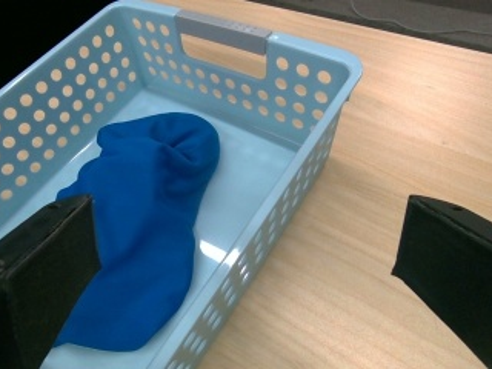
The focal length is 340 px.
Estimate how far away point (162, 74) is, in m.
0.307
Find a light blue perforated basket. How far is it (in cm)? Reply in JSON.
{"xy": [302, 93], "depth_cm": 22.6}
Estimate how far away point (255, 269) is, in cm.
21.0
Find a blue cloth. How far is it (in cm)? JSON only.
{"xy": [146, 223], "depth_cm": 20.2}
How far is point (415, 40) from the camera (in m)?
0.309
